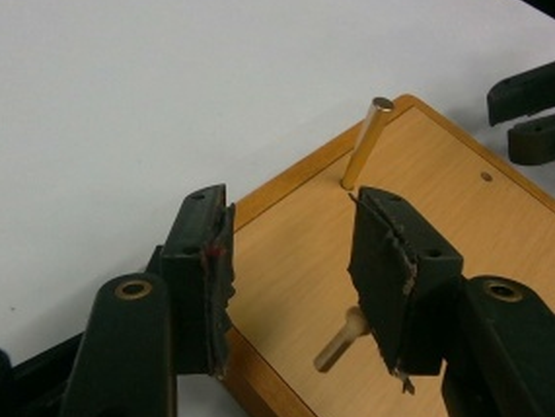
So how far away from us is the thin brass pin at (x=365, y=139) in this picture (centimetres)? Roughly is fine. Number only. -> 16
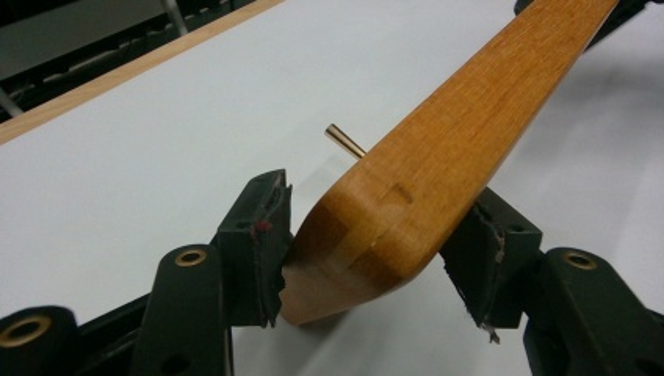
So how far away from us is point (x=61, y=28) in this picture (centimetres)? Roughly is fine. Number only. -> 132
